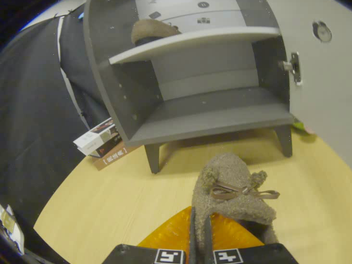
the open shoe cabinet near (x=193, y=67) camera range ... 503 millimeters
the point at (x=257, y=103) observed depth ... 333 millimeters
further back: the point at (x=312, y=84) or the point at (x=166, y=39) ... The point at (x=166, y=39)
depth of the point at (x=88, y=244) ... 210 millimeters
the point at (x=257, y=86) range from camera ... 486 millimeters
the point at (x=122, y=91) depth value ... 323 millimeters
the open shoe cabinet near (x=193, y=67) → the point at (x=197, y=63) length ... 22 millimeters
